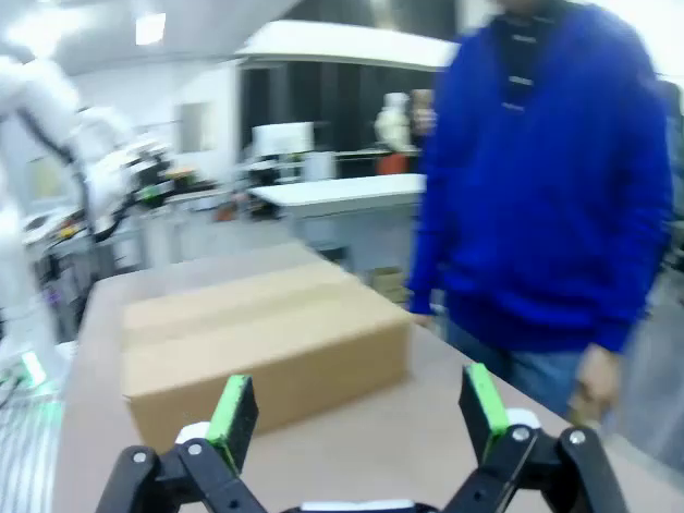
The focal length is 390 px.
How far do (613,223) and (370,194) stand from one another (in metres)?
1.52

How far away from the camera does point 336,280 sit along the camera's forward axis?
60.3 cm

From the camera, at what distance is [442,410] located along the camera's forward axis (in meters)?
0.45

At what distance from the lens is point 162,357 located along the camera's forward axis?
1.288 ft

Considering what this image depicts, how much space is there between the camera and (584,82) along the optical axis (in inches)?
15.66

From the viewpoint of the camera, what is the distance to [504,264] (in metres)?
0.57

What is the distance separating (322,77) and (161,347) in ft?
18.37

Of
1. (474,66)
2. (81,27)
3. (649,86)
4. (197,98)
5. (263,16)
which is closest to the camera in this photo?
(649,86)

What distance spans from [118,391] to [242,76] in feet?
17.89

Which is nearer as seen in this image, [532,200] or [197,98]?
[532,200]

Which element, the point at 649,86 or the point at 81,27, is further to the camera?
the point at 81,27

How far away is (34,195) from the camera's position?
2.43 metres

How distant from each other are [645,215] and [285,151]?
4.80 metres

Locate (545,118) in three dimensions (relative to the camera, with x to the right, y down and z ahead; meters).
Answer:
(0.266, -0.182, 0.448)

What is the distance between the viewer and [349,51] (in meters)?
5.13

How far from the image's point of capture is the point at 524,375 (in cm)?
63.8

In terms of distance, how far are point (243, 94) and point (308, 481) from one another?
560.1cm

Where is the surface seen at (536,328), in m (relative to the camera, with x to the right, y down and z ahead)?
(0.314, 0.115, 0.576)

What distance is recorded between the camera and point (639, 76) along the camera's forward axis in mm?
359

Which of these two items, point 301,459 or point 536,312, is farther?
point 536,312

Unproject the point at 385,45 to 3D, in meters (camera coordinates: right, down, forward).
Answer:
(0.629, -3.091, 5.182)

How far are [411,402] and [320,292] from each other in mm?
199

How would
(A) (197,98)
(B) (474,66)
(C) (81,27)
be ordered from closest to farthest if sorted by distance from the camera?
(B) (474,66), (C) (81,27), (A) (197,98)
